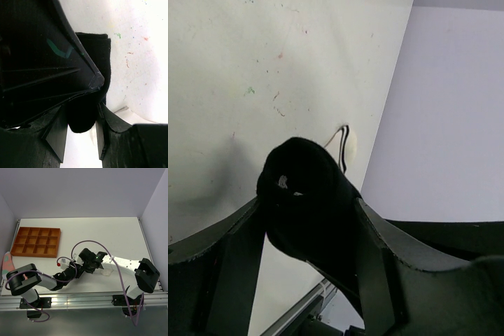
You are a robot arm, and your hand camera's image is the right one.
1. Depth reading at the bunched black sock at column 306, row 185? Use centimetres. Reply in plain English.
Looks like 13.2 centimetres.
